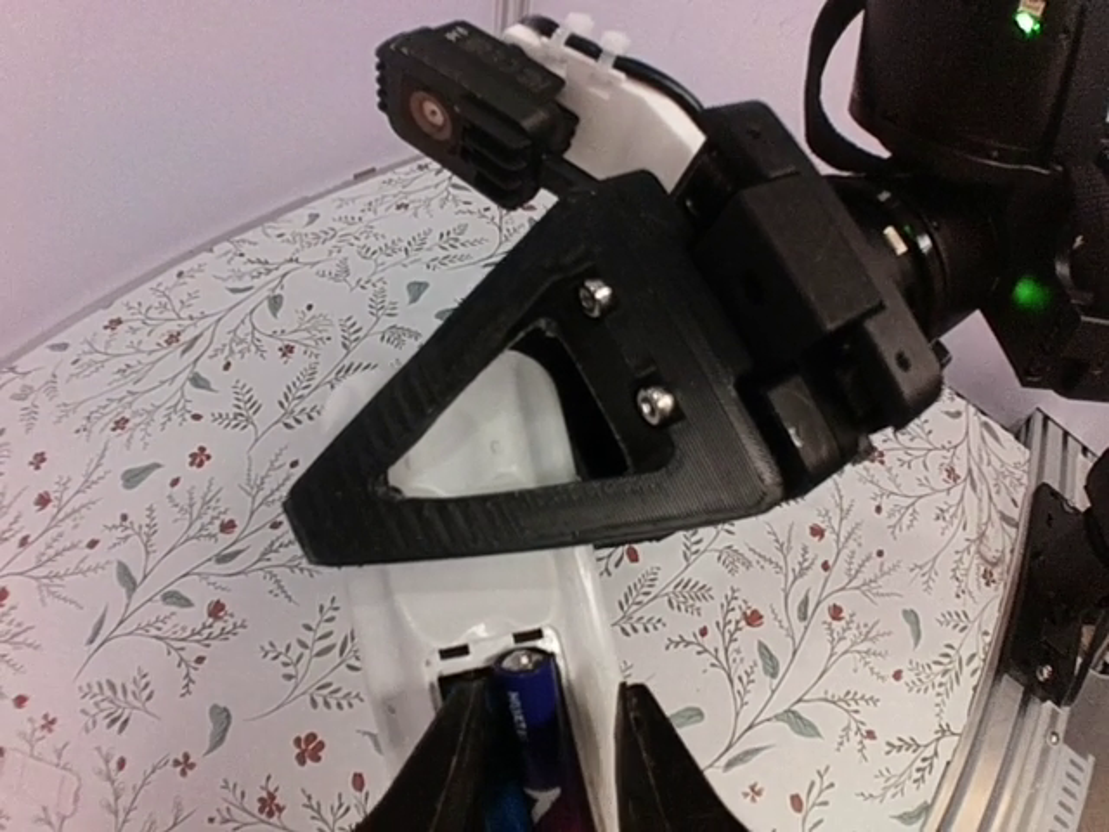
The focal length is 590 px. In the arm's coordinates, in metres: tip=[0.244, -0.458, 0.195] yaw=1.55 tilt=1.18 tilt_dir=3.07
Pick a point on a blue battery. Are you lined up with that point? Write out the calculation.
Blue battery: pixel (525, 675)
Going straight down, the gripper lands at: (551, 714)
Gap right in the image ≈ -0.005 m
Gap up in the image ≈ 0.006 m
Image right, in the arm's axes = (cos(yaw), sin(yaw)) = (cos(1.55), sin(1.55)) = (0.021, 1.000)
Image up, in the arm's axes = (-sin(yaw), cos(yaw)) = (-1.000, 0.021)
Move = gap right × image right + gap up × image up = -0.005 × (0.021, 1.000) + 0.006 × (-1.000, 0.021) = (-0.006, -0.005) m
Goal = tip + move = (0.244, -0.458) + (-0.006, -0.005) = (0.238, -0.463) m
Length of the move = √((-0.006)² + (-0.005)²) = 0.008 m
Lined up (within 0.02 m)? 0.008 < 0.02, so yes
